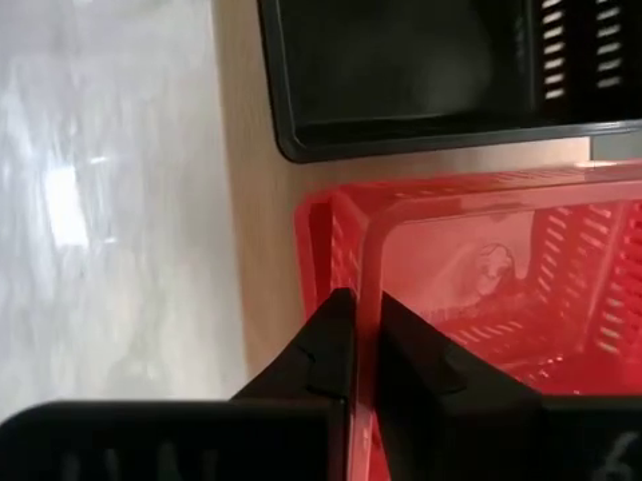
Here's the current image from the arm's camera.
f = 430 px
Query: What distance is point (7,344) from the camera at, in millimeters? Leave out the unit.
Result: 293
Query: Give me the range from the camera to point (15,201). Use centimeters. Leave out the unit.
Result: 28.6
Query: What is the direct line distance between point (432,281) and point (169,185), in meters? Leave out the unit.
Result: 0.219
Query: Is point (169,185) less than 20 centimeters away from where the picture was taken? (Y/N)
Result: N
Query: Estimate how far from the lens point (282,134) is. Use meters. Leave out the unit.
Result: 0.132
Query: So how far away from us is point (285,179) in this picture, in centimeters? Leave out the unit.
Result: 19.2
